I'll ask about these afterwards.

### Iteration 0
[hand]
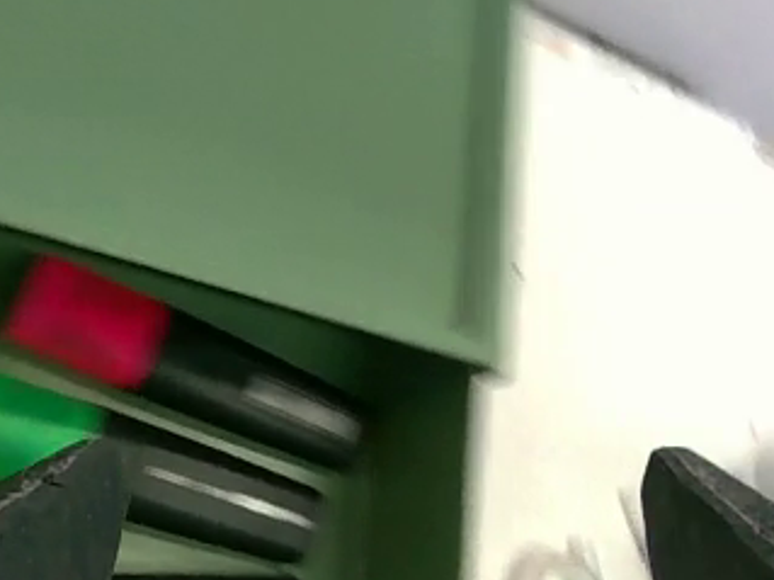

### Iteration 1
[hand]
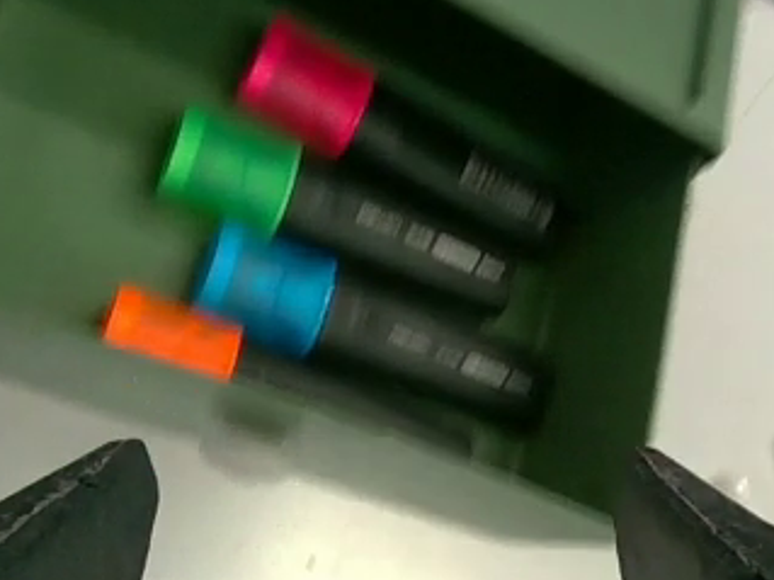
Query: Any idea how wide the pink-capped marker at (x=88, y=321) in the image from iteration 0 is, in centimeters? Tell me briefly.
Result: 2.6 centimeters
